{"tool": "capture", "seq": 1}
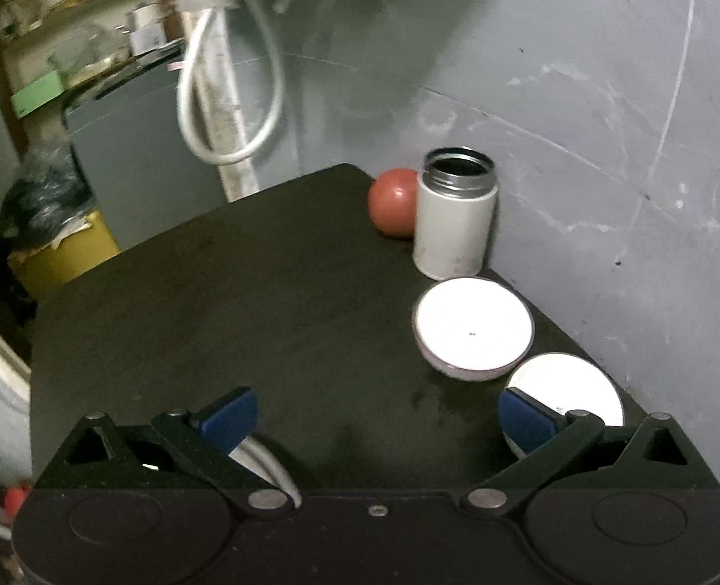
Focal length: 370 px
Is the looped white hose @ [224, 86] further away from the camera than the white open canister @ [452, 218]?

yes

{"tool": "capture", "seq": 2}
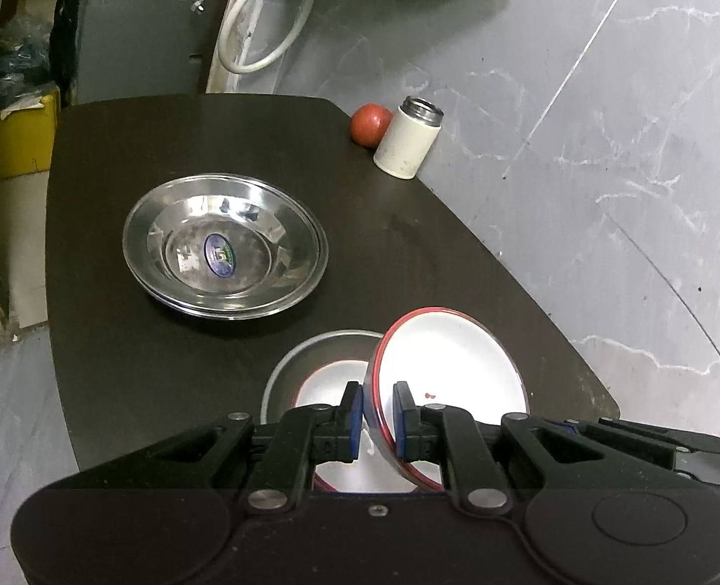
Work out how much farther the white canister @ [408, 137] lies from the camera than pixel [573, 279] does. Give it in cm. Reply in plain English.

Something like 7.5 centimeters.

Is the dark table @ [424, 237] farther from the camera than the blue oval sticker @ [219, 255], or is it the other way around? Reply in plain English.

The dark table, it's more distant.

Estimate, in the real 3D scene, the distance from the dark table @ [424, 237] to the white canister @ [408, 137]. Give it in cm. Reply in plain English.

Just about 14.7 centimeters.

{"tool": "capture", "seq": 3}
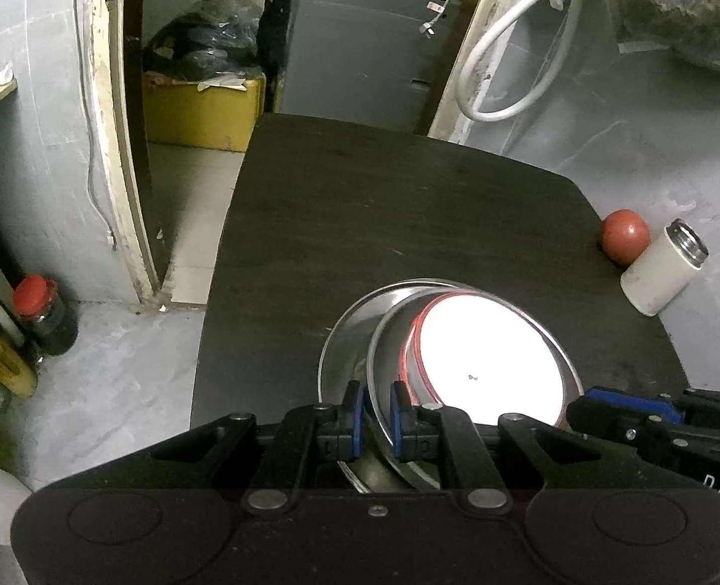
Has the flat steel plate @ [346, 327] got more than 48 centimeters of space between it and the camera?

no

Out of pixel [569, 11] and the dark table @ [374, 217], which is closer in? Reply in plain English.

Closer: the dark table @ [374, 217]

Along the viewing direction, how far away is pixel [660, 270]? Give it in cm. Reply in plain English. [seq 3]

The depth is 30.9 centimeters.

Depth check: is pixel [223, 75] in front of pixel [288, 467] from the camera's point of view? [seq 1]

no

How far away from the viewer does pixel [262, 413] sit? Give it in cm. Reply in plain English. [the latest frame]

That's 20.0 centimeters.

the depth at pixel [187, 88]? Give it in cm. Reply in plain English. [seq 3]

126.6 centimeters, roughly.

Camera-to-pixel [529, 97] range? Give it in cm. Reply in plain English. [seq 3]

Around 55.2 centimeters.

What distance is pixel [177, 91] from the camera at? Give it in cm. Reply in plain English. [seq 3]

I'd estimate 127.1 centimeters.

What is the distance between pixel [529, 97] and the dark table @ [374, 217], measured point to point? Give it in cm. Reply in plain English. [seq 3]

About 46.1 centimeters apart.

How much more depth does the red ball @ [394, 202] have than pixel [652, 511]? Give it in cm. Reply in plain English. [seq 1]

30.7 centimeters farther.

